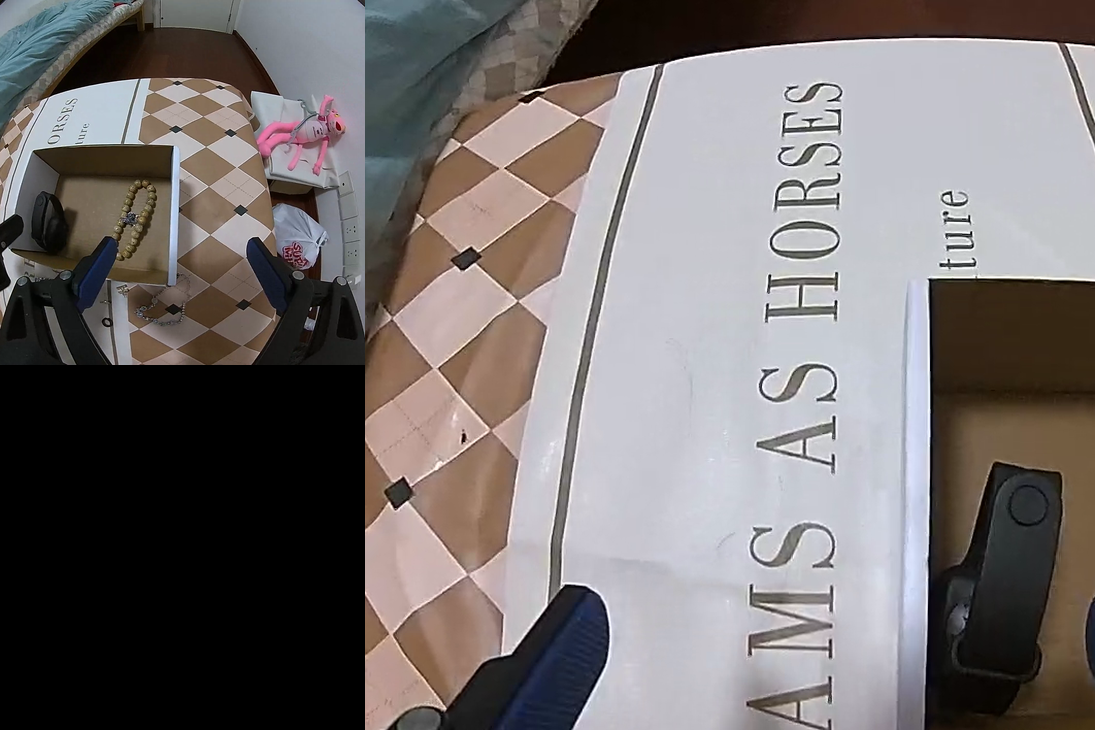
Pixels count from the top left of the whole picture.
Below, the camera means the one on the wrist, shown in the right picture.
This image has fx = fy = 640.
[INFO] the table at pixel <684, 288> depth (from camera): 25.7 centimeters
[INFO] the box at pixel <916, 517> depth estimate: 13.0 centimeters
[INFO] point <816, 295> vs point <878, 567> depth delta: 5.0 centimeters
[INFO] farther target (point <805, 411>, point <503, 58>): point <503, 58>
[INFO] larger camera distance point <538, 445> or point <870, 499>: point <538, 445>
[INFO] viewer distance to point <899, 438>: 21.0 centimeters
